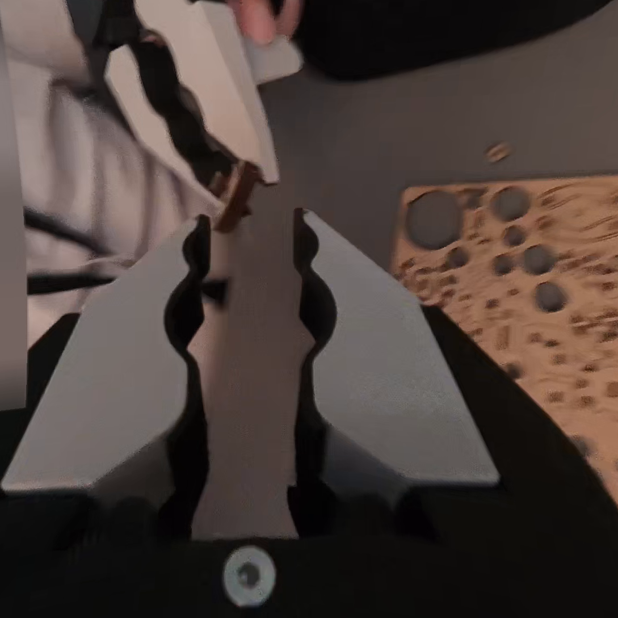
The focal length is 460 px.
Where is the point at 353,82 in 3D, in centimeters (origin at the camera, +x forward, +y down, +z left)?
(27.5, -14.2, -2.6)

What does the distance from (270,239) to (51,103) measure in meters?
0.238

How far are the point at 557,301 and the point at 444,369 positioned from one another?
0.147 meters

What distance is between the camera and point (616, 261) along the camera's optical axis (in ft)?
0.640

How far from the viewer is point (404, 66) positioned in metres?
0.248

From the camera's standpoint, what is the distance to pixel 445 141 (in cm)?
24.0

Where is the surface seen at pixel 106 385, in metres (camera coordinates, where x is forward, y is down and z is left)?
(0.076, 0.013, 0.035)

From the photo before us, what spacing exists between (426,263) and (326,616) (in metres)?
0.203

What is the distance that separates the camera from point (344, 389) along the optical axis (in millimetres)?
80

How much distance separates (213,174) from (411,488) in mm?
134

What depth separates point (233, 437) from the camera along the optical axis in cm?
31.0

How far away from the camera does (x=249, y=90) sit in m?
0.148

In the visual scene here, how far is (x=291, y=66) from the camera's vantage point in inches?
7.03

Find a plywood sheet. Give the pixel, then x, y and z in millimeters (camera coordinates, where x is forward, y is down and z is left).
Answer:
(596, 302), at (198, -5, -112)

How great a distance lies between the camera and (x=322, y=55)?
272mm
